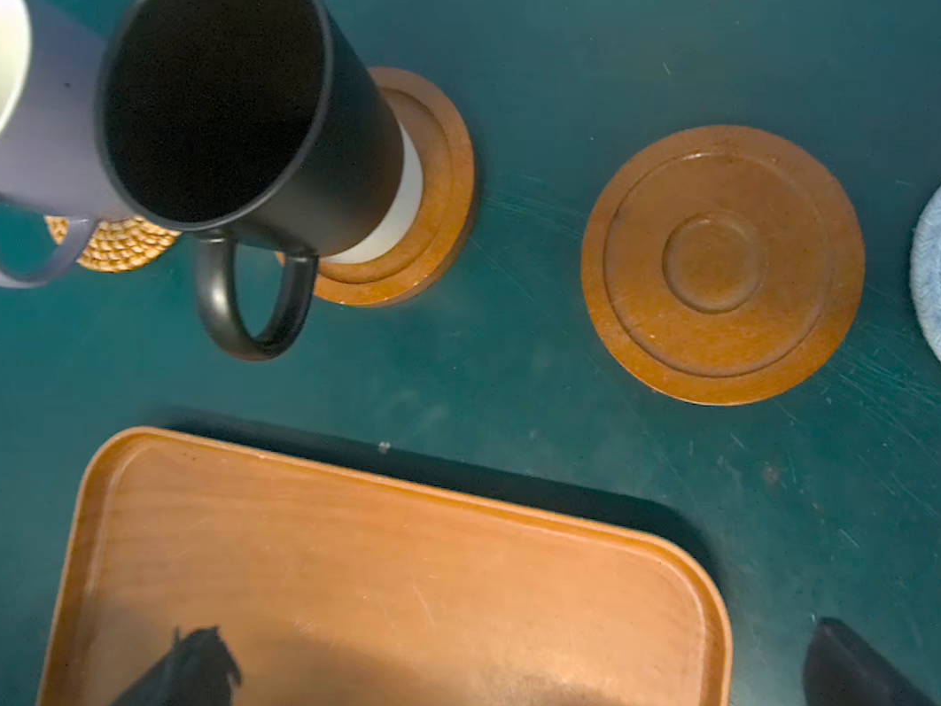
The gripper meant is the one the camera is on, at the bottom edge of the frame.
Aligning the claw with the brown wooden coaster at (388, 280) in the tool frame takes 50 millimetres to the left and 22 millimetres down.
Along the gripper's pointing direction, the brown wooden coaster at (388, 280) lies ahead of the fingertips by 196 millimetres.
